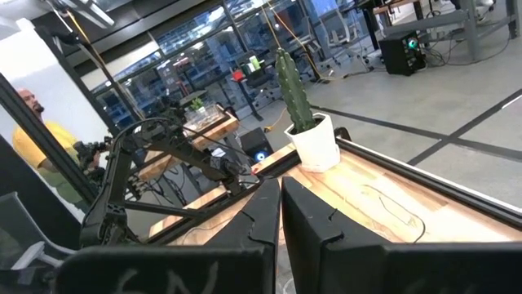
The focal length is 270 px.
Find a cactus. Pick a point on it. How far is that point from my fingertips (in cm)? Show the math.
Where the fingertips would meet: pixel (285, 189), depth ~ 10.9 cm
Cactus: pixel (292, 90), depth ~ 73.2 cm
Forward = object depth - fingertip depth = 73.2 - 10.9 = 62.3 cm
Right of the fingertips ~ 7.9 cm
Down from the fingertips ~ -16.7 cm
Straight-line distance = sqrt(forward**2 + right**2 + down**2) = sqrt(62.3**2 + 7.9**2 + (-16.7)**2) = 65.0 cm
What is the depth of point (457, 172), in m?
1.65
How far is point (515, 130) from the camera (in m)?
1.73
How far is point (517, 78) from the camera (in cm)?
220.3
